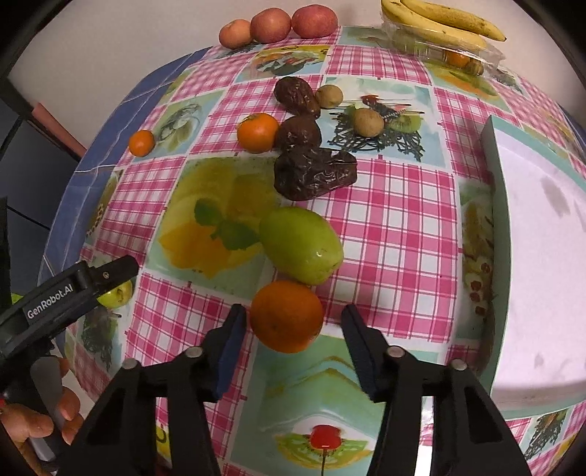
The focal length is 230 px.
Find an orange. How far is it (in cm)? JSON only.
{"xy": [286, 316], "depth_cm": 10.4}
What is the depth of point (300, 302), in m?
0.107
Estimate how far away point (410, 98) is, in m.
0.164
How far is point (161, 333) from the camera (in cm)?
15.0
